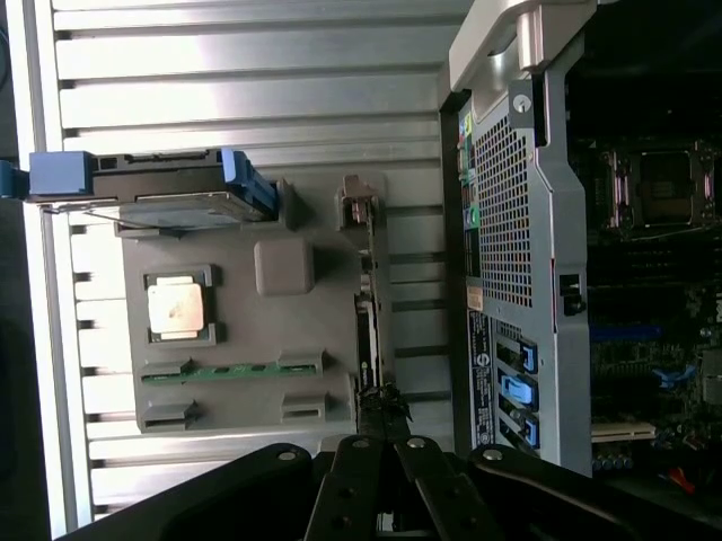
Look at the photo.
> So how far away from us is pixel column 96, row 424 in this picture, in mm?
375 millimetres.
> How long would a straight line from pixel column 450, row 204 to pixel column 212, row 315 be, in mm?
214 millimetres.
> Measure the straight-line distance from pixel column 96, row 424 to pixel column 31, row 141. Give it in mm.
242 millimetres.
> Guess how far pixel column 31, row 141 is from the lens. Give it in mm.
361 millimetres.
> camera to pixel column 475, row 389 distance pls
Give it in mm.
365 millimetres.
